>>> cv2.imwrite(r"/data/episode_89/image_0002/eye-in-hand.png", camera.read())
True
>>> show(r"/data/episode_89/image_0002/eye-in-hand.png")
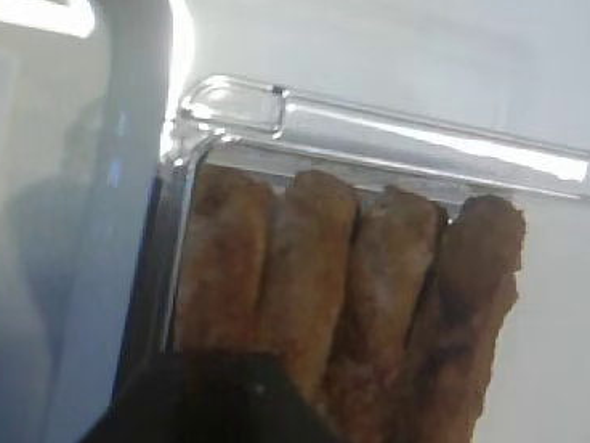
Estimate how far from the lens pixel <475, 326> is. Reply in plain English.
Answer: 17.2 centimeters or so.
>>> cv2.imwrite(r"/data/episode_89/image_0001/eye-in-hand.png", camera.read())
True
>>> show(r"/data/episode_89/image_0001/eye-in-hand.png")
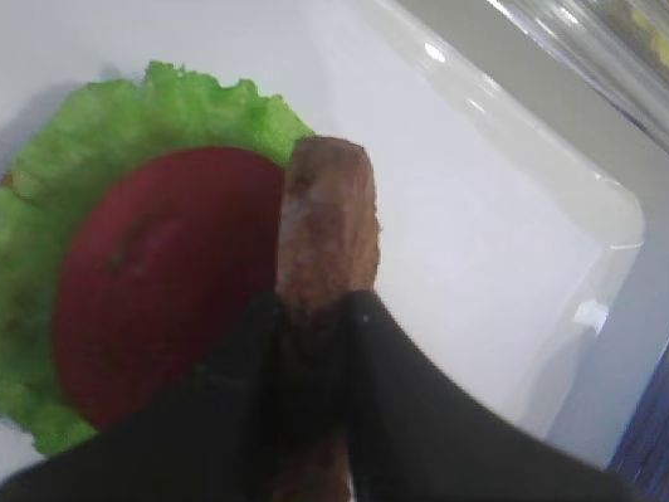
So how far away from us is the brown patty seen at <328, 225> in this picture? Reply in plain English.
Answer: Roughly 10.8 centimeters.
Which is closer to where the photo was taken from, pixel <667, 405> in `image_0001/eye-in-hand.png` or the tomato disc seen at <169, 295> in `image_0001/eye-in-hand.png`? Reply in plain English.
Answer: I'd say the tomato disc seen at <169, 295> in `image_0001/eye-in-hand.png`.
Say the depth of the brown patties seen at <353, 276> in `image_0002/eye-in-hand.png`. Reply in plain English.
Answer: Roughly 16.5 centimeters.
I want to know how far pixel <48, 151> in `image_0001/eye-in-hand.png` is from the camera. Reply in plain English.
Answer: The camera is 17.0 centimeters from pixel <48, 151> in `image_0001/eye-in-hand.png`.
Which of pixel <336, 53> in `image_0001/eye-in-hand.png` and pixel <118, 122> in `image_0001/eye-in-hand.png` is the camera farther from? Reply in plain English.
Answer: Farther: pixel <336, 53> in `image_0001/eye-in-hand.png`
